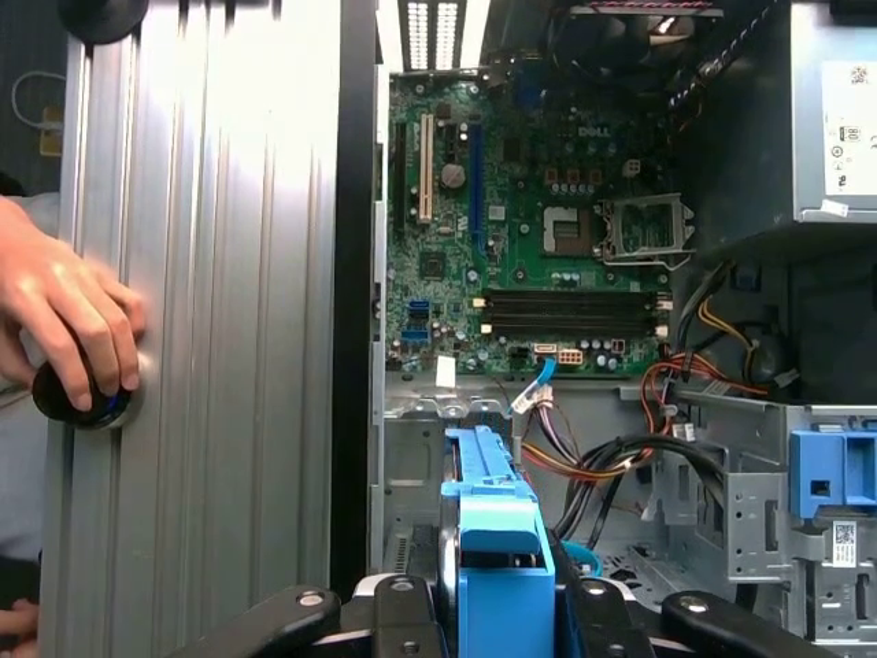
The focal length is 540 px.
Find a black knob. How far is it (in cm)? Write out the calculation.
Position in the image: (96, 21)
Endpoints: (62, 22), (140, 22)
Size in the image = 140 - 62 = 78 px
Physical size ≈ 6.3 cm
Depth = focal length × physical size / size in the image = 540 × 6.3 / 78 = 43.6 cm
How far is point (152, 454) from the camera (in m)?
0.449
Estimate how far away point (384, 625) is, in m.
0.097
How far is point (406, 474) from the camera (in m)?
0.451
